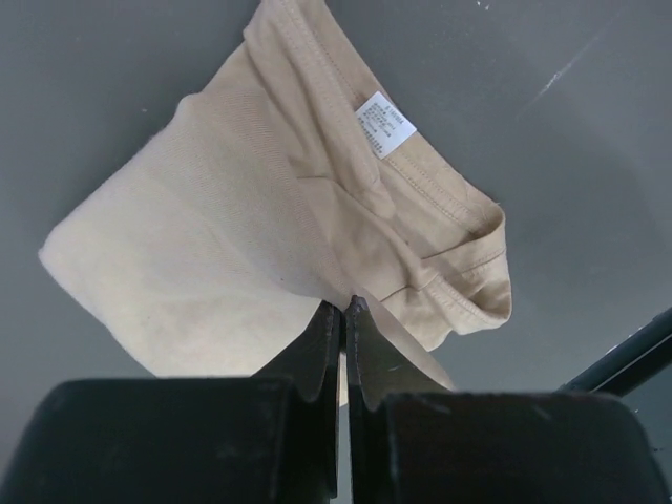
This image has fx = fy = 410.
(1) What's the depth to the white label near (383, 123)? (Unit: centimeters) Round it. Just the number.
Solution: 23
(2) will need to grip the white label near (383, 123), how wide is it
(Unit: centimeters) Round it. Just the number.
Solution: 3
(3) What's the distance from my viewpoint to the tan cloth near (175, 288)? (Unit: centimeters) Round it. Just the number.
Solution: 24
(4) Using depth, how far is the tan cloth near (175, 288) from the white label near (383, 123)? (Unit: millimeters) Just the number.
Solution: 155
